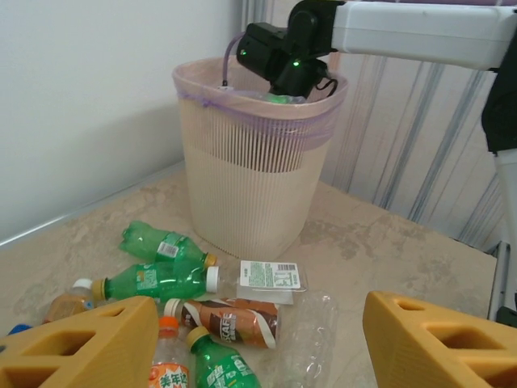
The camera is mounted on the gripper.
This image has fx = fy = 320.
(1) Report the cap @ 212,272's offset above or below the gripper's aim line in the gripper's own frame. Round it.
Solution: It's 26 cm down in the gripper's frame.
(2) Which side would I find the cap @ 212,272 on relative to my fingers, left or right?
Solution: Pretty sure it's left.
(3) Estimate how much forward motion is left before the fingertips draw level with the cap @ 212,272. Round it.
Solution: Approximately 32 cm.
